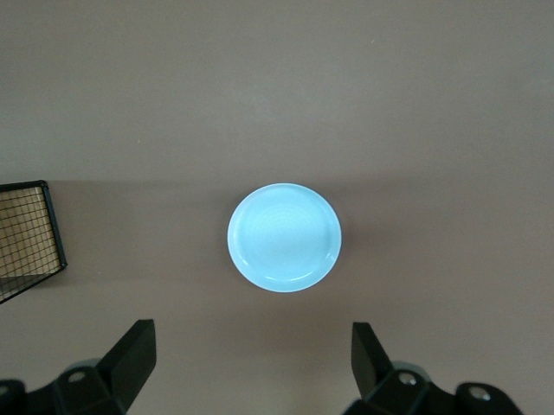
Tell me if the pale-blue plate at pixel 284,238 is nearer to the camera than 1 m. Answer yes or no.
yes
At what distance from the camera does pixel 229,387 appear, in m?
Maybe 0.619 m.
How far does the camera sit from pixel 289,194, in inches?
That's 21.5 in.
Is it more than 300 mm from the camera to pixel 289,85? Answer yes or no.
yes
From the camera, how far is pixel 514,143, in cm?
51.8 cm from the camera.
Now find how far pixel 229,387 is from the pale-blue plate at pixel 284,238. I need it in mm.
My estimate is 307 mm.
